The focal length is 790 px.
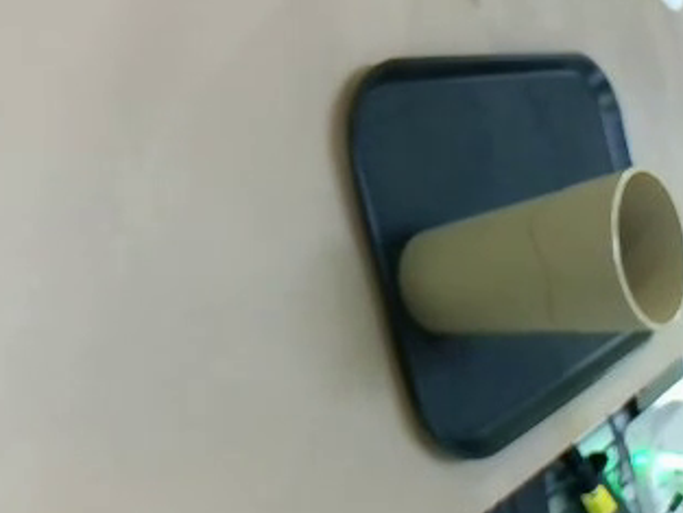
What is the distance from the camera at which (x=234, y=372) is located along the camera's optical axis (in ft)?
1.323

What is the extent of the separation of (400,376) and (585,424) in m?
0.205

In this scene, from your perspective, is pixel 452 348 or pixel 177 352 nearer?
pixel 177 352

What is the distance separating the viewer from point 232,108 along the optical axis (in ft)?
1.388

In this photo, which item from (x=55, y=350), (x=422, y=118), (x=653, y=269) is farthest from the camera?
(x=422, y=118)

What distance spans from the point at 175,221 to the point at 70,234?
57mm

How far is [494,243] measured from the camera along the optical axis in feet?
1.384

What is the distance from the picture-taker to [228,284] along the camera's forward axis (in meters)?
0.408

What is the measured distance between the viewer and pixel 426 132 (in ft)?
1.710

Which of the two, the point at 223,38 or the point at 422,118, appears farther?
the point at 422,118

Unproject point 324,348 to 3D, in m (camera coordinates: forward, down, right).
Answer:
(0.444, 0.051, -0.010)

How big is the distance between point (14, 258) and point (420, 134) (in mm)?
282

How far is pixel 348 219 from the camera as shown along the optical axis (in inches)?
18.45

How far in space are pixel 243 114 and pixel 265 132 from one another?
0.016m

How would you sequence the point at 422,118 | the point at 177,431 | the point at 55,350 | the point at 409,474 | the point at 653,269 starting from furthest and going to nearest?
the point at 422,118, the point at 409,474, the point at 653,269, the point at 177,431, the point at 55,350

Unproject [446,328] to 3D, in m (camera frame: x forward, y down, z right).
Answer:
(0.482, 0.044, 0.064)

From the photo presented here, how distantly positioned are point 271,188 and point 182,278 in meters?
0.077

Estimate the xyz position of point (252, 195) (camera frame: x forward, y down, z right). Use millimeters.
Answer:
(425, -33, -48)

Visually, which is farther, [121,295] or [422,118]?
[422,118]

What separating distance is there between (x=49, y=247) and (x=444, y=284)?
0.724 ft

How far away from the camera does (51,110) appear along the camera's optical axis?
35.4cm

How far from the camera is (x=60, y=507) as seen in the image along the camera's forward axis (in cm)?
33.0

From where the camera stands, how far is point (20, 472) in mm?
321
